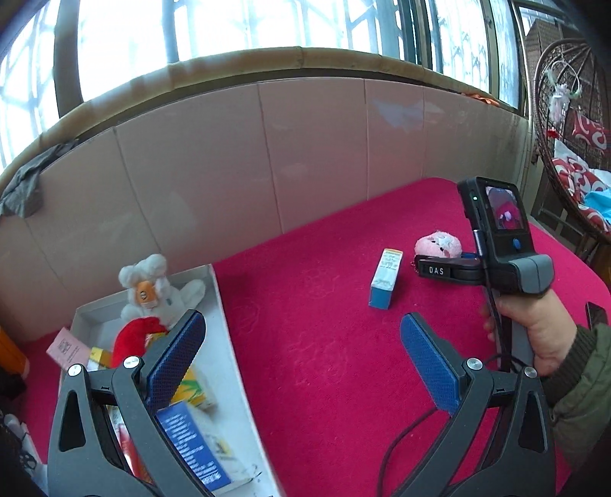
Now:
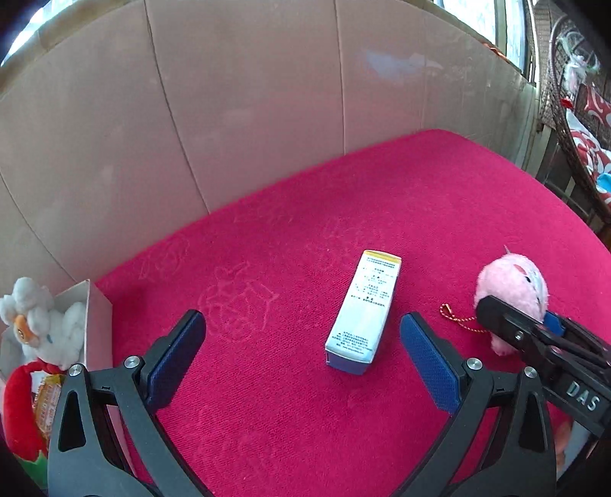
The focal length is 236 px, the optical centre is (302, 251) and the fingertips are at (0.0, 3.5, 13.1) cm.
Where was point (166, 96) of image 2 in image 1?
[267, 145]
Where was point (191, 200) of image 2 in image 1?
[274, 223]
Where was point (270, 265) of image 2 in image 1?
[332, 262]
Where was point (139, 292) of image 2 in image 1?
[244, 277]
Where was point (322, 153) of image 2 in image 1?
[353, 197]
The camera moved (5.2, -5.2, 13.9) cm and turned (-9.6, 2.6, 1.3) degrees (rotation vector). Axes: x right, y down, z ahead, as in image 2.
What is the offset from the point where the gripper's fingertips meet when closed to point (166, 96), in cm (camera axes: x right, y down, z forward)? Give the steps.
In image 1: (267, 145)
Lens distortion: too large to triangulate
Estimated depth ≈ 14.5 cm
Right of the camera ≈ -11.7 cm
Down from the camera ≈ -13.3 cm
From the fingertips = (right, down, depth) − fingertips = (-11.7, -13.3, 14.5) − (0.0, 3.5, 13.1) = (-11.7, -16.8, 1.4) cm
Would the fingertips close on that exact spot? no
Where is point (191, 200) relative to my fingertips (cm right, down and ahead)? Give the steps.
In image 1: (274, 223)
Lens distortion: too large to triangulate
Estimated depth ≈ 22.2 cm
Right of the camera ≈ -11.4 cm
Down from the camera ≈ -5.2 cm
From the fingertips = (right, down, depth) − fingertips = (-11.4, -5.2, 22.2) − (0.0, 3.5, 13.1) = (-11.4, -8.7, 9.1) cm
Would the fingertips close on that exact spot? no
